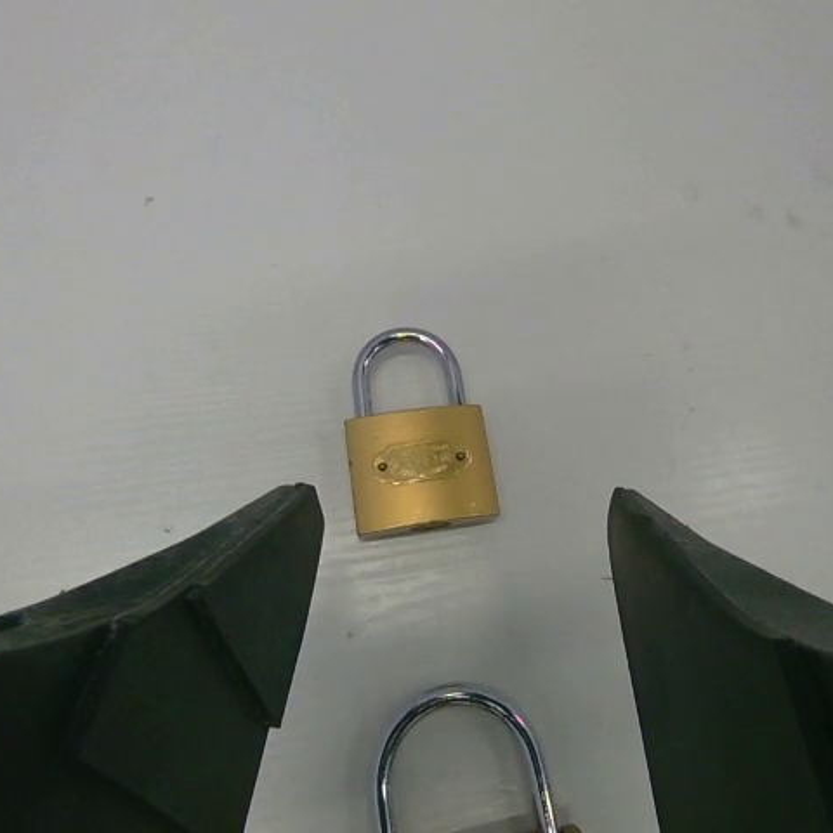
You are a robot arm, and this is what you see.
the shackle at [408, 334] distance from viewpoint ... 25.1 centimetres
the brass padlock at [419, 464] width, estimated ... 4.7 centimetres
